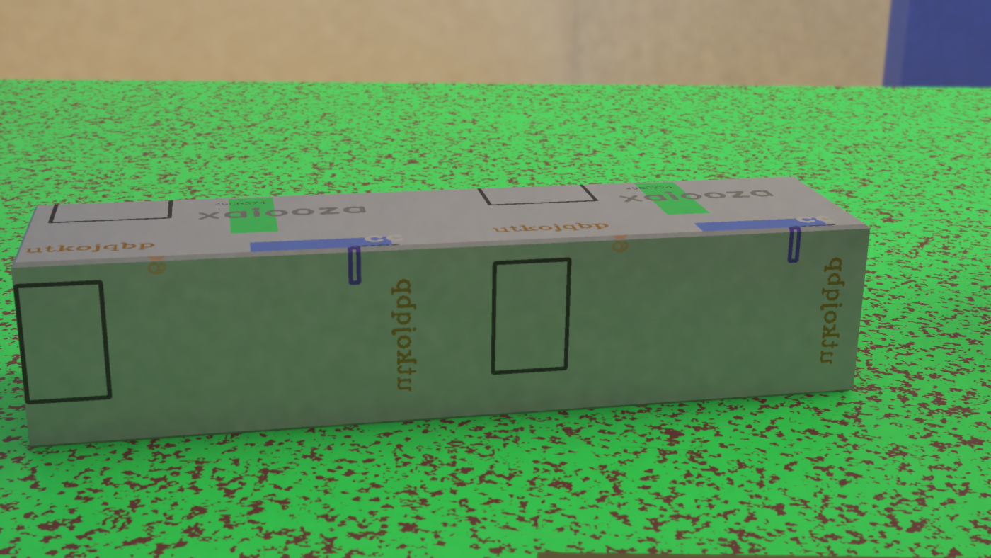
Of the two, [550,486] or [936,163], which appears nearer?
[550,486]

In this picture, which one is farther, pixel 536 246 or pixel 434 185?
pixel 434 185

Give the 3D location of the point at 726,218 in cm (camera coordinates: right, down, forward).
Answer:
(5.0, -1.3, 30.5)

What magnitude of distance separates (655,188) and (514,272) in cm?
5.4

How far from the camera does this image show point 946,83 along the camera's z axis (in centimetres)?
235.0

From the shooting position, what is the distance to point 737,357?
1.005 feet

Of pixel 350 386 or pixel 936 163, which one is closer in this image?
pixel 350 386

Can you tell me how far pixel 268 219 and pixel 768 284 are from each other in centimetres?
10.8

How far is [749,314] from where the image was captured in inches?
11.95

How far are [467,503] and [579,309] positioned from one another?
0.053 meters

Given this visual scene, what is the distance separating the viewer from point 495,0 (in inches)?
171.38

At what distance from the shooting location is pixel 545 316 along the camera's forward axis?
0.294 metres

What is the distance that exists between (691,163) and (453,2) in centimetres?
383.4

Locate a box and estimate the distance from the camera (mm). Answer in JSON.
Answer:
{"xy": [430, 305], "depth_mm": 288}

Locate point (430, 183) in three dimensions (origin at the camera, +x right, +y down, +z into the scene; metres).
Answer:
(-0.022, -0.032, 0.478)

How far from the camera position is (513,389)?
11.75 inches

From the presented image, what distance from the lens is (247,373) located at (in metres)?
0.285

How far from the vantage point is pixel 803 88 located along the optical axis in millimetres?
643
